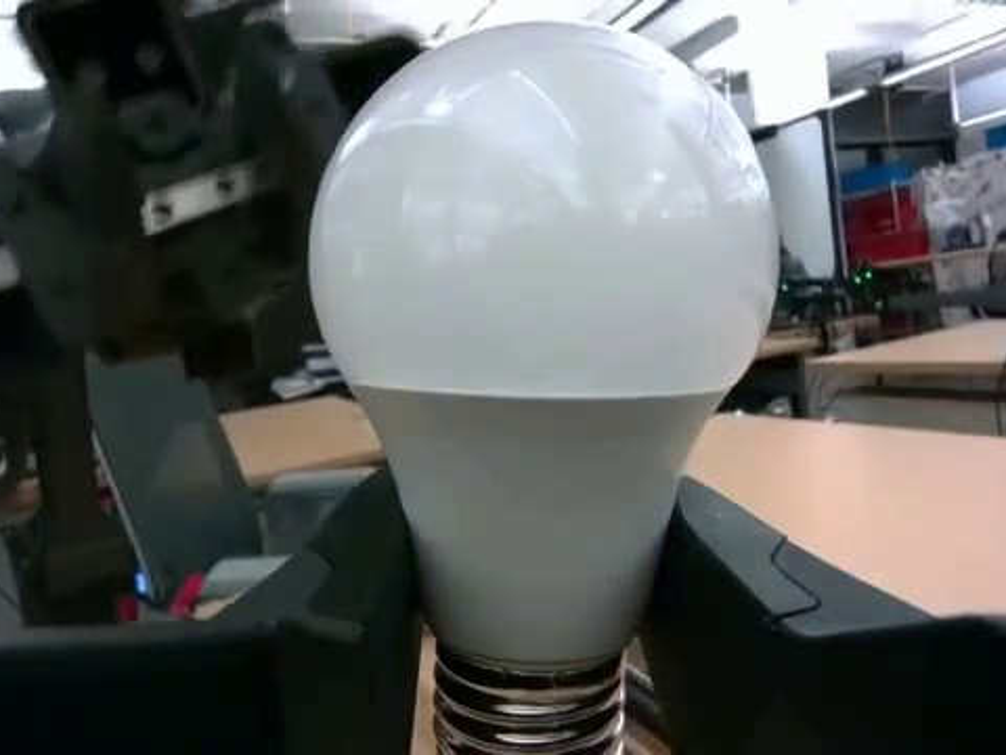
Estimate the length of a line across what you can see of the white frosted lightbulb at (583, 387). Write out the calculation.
Real size ≈ 4.4 cm
Edge pixels: (351, 387), (732, 387)
Size in the image = 732 - 351 = 381 px
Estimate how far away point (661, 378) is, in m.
0.072
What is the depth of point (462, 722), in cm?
8.6
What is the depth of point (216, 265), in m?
0.217
